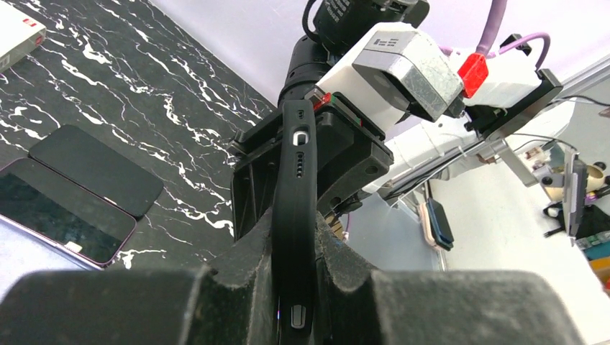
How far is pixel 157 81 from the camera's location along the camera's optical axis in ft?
1.809

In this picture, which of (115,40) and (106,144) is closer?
(106,144)

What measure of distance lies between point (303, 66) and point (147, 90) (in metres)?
0.390

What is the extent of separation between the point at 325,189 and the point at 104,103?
0.414 meters

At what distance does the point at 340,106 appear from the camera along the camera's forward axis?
0.612ft

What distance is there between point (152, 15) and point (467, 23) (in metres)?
0.639

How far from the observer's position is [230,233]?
49.0 cm

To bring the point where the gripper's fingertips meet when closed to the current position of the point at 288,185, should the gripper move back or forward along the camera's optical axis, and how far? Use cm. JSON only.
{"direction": "back", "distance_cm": 5.0}

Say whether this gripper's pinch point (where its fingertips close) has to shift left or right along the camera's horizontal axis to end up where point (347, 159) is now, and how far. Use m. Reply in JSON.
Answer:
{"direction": "right", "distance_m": 0.033}

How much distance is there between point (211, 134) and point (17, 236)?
0.322 meters

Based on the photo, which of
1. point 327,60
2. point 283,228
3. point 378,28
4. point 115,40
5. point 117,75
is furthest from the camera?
point 115,40

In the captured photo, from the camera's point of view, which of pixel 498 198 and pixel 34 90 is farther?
pixel 498 198

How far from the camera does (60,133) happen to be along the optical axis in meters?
0.391

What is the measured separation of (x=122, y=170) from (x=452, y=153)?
67.3 cm

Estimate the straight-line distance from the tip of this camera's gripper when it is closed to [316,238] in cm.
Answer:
5.0

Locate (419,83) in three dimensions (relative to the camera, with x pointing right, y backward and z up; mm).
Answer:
(58, -150, 45)

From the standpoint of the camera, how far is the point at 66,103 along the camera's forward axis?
0.420 metres

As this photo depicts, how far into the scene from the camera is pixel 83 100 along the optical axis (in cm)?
43.9

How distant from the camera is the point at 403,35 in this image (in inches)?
6.14

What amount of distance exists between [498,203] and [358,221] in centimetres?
228.4

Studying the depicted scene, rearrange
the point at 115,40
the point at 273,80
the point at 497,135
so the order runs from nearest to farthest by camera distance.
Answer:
the point at 497,135, the point at 115,40, the point at 273,80

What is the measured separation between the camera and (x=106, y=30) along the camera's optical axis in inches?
20.95

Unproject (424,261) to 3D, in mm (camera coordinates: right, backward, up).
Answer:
(353, -871, -242)

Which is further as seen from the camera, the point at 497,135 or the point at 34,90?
the point at 497,135

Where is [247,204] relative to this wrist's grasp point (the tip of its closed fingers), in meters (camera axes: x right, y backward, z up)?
(-0.034, -0.068, -0.003)

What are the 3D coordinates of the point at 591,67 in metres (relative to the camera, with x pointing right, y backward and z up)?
(0.602, -0.633, 0.222)

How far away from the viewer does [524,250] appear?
83.87 inches
